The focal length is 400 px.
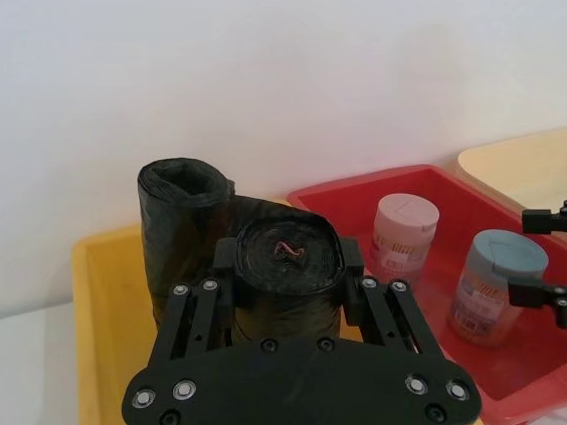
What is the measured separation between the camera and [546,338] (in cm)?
33.6

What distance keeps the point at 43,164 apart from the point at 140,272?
11.6 centimetres

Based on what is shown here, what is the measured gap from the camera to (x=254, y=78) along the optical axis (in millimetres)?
311

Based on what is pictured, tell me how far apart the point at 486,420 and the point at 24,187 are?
315 millimetres

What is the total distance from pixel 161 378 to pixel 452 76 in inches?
16.48

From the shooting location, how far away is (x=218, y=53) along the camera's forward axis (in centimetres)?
28.8

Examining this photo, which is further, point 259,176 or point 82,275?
point 259,176

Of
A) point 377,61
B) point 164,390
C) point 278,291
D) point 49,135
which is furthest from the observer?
point 377,61

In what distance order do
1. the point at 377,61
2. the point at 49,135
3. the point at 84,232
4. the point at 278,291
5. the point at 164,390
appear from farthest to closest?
the point at 377,61 → the point at 84,232 → the point at 49,135 → the point at 278,291 → the point at 164,390

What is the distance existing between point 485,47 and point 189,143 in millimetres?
327

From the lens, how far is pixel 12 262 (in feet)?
0.960

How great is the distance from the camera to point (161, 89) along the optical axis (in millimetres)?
280

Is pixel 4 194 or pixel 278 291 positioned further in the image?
pixel 4 194

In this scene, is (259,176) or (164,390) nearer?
(164,390)

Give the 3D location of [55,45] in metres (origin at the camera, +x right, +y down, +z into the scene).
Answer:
(-0.138, -0.101, 0.237)

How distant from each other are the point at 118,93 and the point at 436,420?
0.862 feet

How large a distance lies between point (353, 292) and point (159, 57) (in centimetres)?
21.2

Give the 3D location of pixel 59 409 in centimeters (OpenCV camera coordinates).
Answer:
(-15.1, 13.3, 26.0)

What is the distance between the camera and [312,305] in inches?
6.04

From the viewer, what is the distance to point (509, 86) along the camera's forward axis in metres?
0.465

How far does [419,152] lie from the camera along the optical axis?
1.464ft

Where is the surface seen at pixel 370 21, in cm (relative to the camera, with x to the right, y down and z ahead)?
(7.4, -16.3, 34.0)

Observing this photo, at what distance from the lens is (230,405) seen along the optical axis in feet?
0.312
